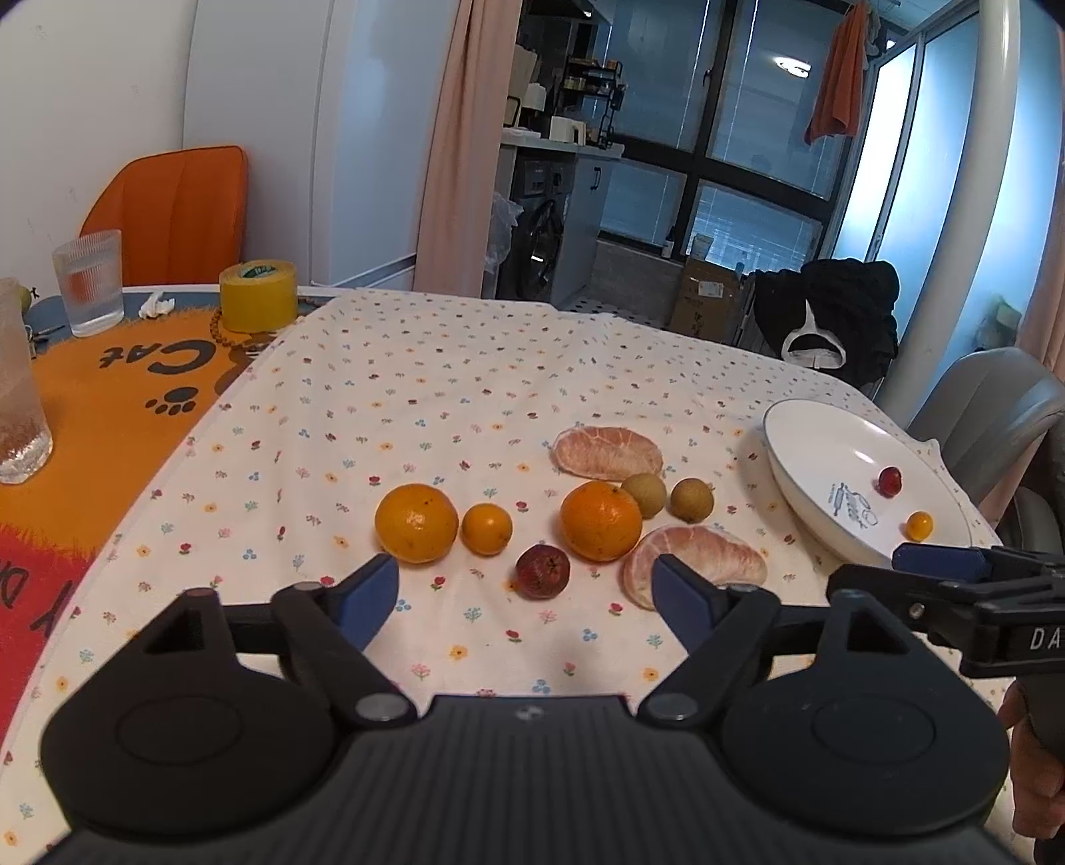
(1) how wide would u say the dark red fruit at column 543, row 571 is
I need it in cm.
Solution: About 2.6 cm.
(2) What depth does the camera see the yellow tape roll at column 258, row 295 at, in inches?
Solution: About 15.3 in.
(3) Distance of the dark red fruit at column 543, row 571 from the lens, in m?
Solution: About 0.222 m.
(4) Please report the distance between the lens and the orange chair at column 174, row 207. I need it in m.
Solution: About 0.759 m.
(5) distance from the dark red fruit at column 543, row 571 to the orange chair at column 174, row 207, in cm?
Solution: About 108.4 cm.
